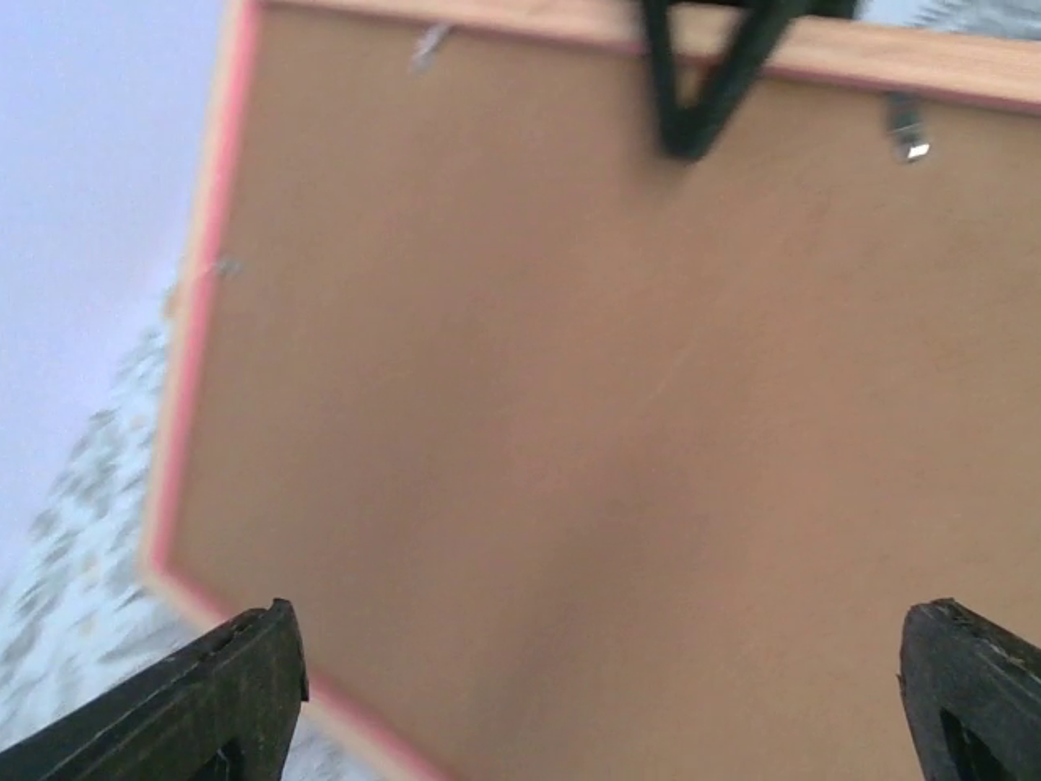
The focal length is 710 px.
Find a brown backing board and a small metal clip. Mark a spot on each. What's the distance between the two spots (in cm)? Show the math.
Brown backing board: at (644, 414), depth ~ 25.1 cm
Small metal clip: at (903, 114), depth ~ 20.7 cm
Difference in the image plane ~ 11.6 cm
Depth difference = 25.1 - 20.7 = 4.4 cm
Distance = sqrt(difference in the image plane**2 + depth difference**2) = sqrt(11.6**2 + 4.4**2) = 12.4 cm
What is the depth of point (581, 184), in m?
0.261
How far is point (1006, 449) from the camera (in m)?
0.196
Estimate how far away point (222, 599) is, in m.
0.373
